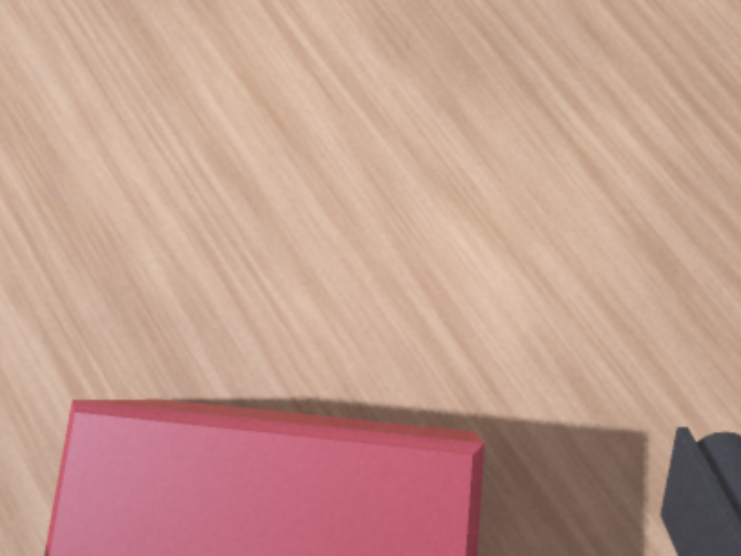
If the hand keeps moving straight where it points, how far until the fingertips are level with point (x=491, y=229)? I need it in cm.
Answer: About 3.9 centimeters.
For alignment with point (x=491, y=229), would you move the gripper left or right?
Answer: Right.
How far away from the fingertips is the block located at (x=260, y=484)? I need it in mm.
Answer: About 13 millimeters.
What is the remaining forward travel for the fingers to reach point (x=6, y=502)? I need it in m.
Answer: About 0.016 meters.
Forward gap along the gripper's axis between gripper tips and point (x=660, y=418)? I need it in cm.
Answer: About 1.8 centimeters.
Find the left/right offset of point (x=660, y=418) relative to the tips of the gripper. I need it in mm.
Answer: 53 millimeters to the right.
